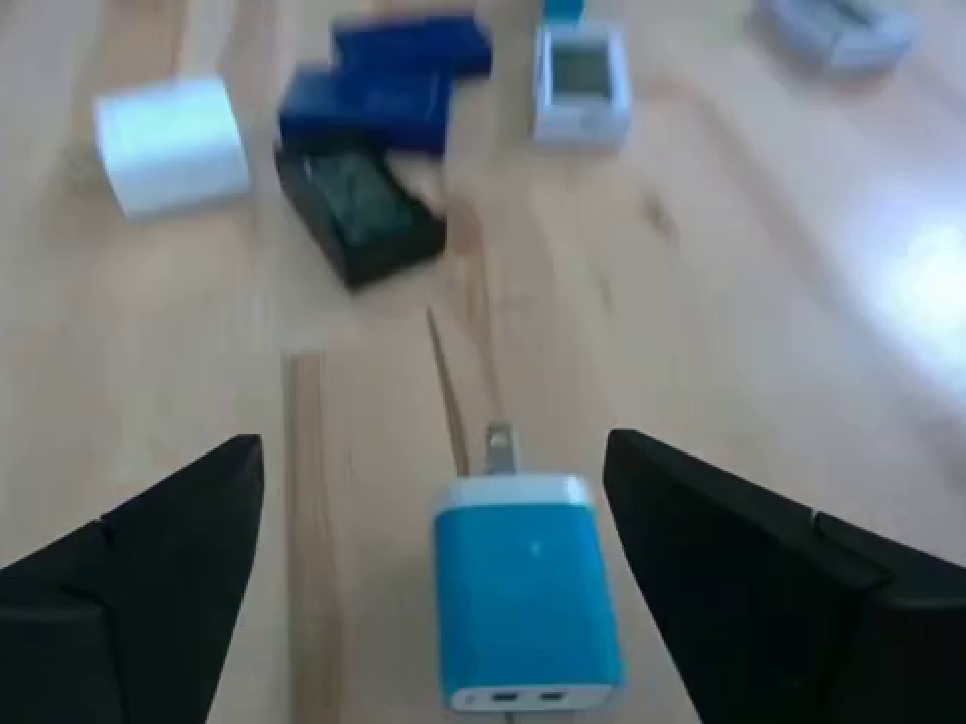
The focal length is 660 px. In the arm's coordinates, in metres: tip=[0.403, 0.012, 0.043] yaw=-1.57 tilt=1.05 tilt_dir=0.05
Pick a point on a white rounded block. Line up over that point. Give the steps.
White rounded block: at (168, 141)
Where the gripper would land: (450, 529)
Gap right in the picture ≈ -0.084 m
Gap up in the picture ≈ 0.132 m
Picture right, in the arm's axes = (cos(yaw), sin(yaw)) = (cos(-1.57), sin(-1.57)) = (0.001, -1.000)
Picture up, in the arm's axes = (-sin(yaw), cos(yaw)) = (1.000, 0.001)
Move = gap right × picture right + gap up × picture up = -0.084 × (0.001, -1.000) + 0.132 × (1.000, 0.001) = (0.132, 0.084) m
Goal = tip + move = (0.403, 0.012) + (0.132, 0.084) = (0.535, 0.096) m
Distance to move = √(0.132² + 0.084²) = 0.156 m
Lined up already (within 0.02 m)? 0.156 ≥ 0.02, so no
